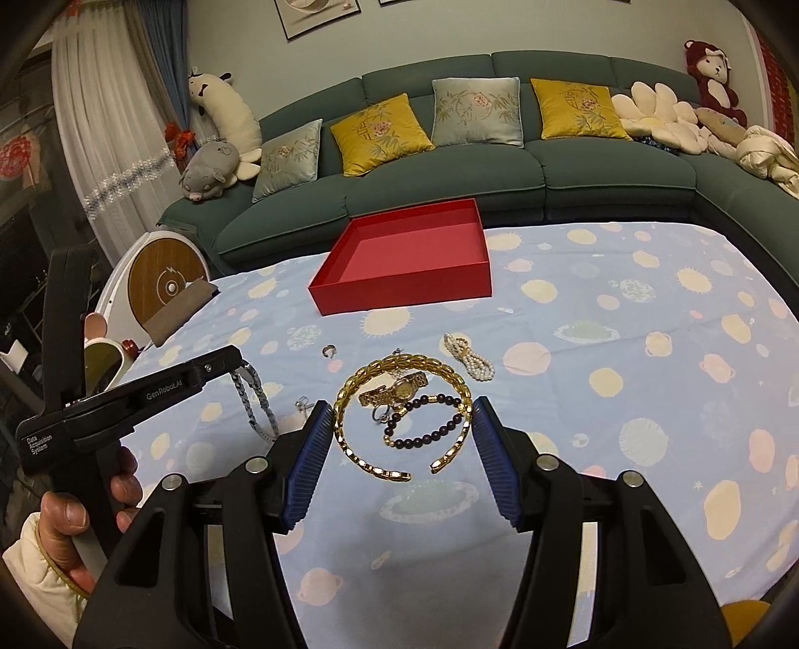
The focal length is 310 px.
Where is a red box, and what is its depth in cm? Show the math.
Location: (412, 255)
Endpoints: (322, 265), (486, 246)
Span in the image = sqrt((486 - 322)**2 + (265 - 246)**2) = 165 px
Real span ~ 25.9 cm
Depth = focal length * real span / span in the image = 310 * 25.9 / 165 = 48.7 cm
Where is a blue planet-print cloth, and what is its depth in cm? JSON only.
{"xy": [636, 345], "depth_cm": 24.9}
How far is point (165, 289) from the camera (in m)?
1.015
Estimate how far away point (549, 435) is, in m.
0.218
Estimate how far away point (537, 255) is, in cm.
41.5
